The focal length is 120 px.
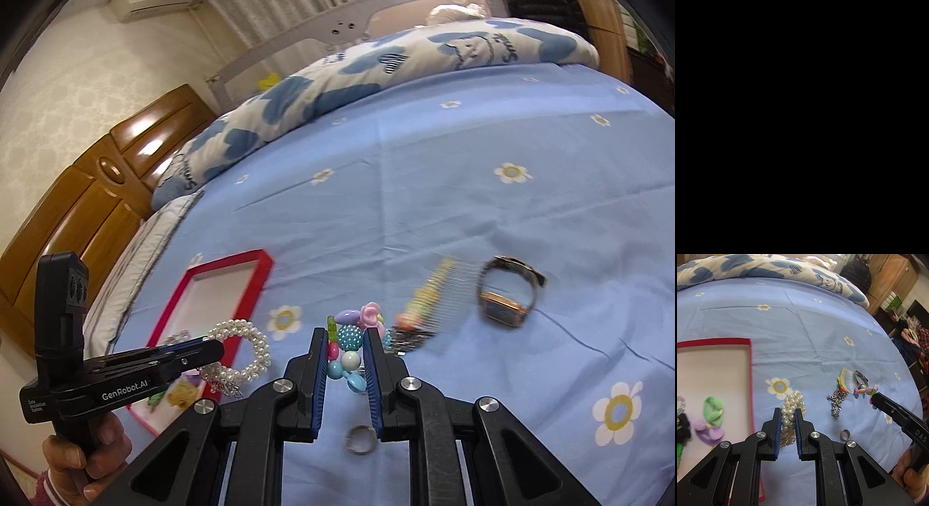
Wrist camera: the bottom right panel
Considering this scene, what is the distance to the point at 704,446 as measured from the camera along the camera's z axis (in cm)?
11.2

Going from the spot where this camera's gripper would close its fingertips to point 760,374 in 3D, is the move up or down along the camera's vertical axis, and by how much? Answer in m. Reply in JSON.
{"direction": "up", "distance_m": 0.046}

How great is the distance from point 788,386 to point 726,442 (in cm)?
17.1

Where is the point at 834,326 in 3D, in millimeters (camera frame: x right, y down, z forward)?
(129, -209, 431)

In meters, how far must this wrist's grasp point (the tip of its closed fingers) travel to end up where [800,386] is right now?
0.111

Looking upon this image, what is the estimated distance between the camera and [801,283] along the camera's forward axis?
1.980 feet

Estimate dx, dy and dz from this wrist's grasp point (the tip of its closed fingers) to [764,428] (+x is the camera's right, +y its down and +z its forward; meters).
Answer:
(-0.013, 0.002, -0.043)

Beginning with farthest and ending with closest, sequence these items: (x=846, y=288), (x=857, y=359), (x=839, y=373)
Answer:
(x=846, y=288) > (x=857, y=359) > (x=839, y=373)

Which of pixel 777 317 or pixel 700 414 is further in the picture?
pixel 777 317

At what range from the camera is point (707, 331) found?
0.215 meters

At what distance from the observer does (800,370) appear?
0.257 meters

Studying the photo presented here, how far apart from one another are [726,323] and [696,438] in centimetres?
28.8

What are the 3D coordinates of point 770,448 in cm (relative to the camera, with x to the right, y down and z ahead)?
(-2.0, 4.5, 6.8)

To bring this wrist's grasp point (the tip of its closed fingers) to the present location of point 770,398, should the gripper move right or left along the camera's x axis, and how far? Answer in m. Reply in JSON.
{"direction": "left", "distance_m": 0.038}

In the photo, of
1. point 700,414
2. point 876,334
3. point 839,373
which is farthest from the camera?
point 876,334

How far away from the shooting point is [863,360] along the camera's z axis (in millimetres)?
389

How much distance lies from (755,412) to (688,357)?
197 millimetres

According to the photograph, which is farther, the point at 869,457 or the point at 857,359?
the point at 857,359

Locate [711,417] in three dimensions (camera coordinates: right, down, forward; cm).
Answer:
(-13.1, 5.6, 13.0)

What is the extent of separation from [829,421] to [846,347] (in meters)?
0.271

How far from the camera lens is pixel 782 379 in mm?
229

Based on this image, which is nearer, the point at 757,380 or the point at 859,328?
the point at 757,380

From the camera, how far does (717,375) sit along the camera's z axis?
18.0 cm

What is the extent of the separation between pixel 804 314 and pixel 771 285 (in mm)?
334

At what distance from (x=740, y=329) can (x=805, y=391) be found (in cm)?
22.4

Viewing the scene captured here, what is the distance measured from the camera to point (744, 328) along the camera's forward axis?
26.1 centimetres

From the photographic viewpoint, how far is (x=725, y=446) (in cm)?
5.7
